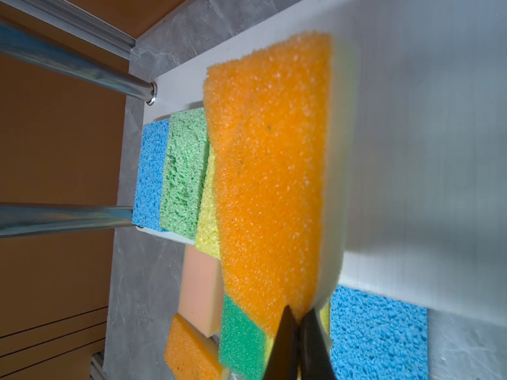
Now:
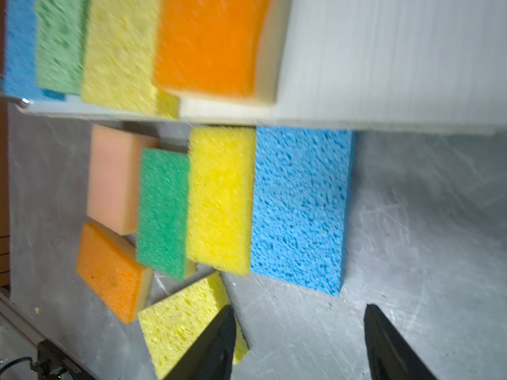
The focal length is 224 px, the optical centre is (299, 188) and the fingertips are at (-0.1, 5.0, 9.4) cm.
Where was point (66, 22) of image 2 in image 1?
[187, 188]
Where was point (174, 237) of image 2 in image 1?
[255, 346]
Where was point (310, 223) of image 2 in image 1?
[391, 358]
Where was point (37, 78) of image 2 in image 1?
[160, 220]
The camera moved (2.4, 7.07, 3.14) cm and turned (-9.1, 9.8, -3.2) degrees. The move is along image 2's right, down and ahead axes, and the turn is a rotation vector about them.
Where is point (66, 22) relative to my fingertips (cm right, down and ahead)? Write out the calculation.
In image 1: (187, 188)
Lens distortion: small, but non-square pixels can throw off triangulation
Depth: about 15.8 cm
Right of the camera: about -16.5 cm
Down from the camera: about -11.0 cm
Offset = (right, down, depth) - fingertips = (-16.5, -11.0, 15.8) - (-0.1, 5.0, 9.4) = (-16.4, -16.0, 6.4) cm
Between the fingers? no
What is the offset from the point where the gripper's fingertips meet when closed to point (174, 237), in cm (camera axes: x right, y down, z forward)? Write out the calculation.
In image 1: (255, 346)
Lens distortion: small, but non-square pixels can throw off triangulation
Depth: about 21.7 cm
Right of the camera: about -12.0 cm
Down from the camera: about 4.4 cm
Offset = (right, down, depth) - fingertips = (-12.0, 4.4, 21.7) - (-0.1, 5.0, 9.4) = (-11.9, -0.6, 12.3) cm
Between the fingers? no
